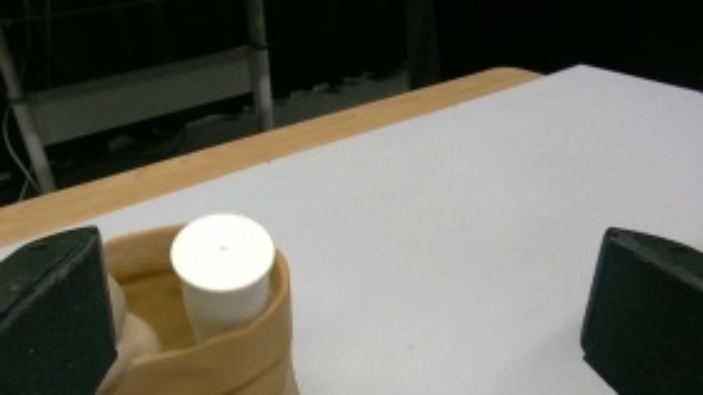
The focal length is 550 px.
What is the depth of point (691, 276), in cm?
7.3
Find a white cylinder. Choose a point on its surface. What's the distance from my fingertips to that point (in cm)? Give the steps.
Where the fingertips would meet: at (358, 287), depth ≈ 11.2 cm
White cylinder: at (223, 251), depth ≈ 14.2 cm
Ahead = object depth - fingertip depth = 14.2 - 11.2 = 3.0 cm
Right of the fingertips ≈ -3.2 cm
Down from the fingertips ≈ -0.9 cm
Total distance = sqrt(ahead^2 + right^2 + down^2) = sqrt(3.0^2 + (-3.2)^2 + (-0.9)^2) = 4.5 cm
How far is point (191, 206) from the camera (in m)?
0.366
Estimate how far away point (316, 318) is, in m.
0.268
